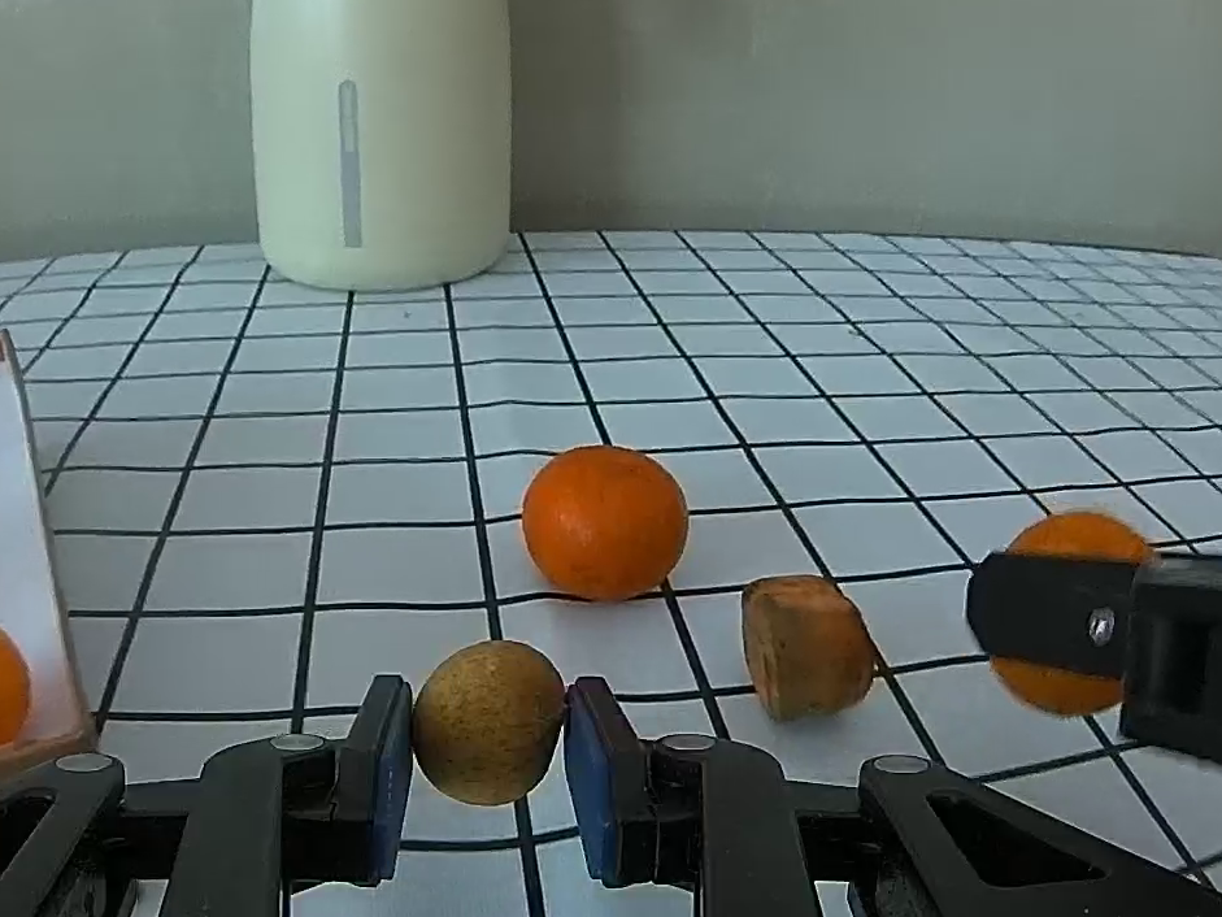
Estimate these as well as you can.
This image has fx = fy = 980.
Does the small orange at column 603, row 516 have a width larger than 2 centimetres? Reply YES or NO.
YES
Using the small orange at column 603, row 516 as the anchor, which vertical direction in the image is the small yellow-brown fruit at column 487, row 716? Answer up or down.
down
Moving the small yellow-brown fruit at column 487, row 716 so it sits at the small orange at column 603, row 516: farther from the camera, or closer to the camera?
farther
